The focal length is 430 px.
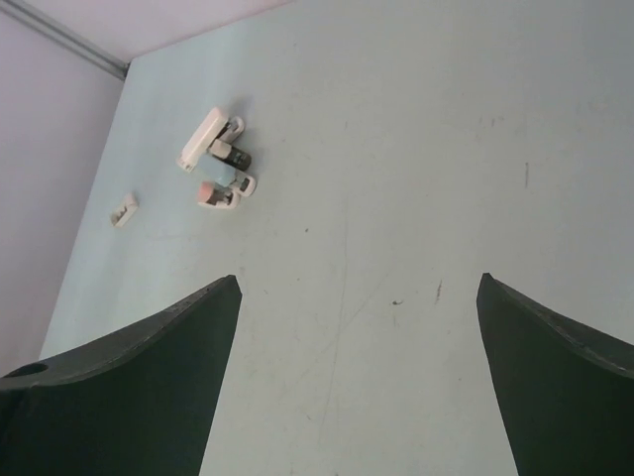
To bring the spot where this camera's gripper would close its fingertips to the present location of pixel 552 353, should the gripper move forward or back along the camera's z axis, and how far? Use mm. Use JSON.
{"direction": "back", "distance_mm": 62}

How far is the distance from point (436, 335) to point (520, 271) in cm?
10.0

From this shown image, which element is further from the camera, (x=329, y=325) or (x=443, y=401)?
(x=329, y=325)

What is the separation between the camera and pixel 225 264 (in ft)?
2.014

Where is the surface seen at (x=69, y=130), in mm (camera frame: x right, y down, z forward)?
(-522, -229, 961)

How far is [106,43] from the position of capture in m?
0.939

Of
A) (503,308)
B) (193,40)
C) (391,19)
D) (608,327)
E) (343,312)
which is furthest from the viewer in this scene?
(193,40)

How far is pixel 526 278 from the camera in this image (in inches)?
14.37

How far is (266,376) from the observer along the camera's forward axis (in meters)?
0.516

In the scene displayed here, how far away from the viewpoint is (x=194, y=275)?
65.0 cm

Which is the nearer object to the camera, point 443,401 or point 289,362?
point 443,401

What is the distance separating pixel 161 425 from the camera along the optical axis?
0.095 m

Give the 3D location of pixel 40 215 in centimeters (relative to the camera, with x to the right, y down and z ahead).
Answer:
(-56.0, -4.5, 92.6)

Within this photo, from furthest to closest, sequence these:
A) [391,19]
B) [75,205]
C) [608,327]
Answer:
[75,205] > [391,19] > [608,327]

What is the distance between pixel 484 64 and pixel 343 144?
7.42 inches

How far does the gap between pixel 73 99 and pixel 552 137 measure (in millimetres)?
959

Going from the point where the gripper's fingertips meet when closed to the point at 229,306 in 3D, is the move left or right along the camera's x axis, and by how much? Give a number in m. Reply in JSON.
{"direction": "left", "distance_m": 0.042}

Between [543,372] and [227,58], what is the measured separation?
771 millimetres

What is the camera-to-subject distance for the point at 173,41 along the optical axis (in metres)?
0.872

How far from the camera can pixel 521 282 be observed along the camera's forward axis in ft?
1.204

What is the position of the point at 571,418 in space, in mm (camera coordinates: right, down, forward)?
(50, 36, 79)

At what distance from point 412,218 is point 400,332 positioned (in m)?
0.121

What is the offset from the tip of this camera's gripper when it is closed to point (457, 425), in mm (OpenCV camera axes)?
(111, 151, 221)

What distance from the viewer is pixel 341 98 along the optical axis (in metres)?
0.563

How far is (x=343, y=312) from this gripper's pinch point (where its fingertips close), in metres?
0.332

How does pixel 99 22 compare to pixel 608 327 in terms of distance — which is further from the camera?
pixel 99 22

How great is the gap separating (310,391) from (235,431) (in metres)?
0.122
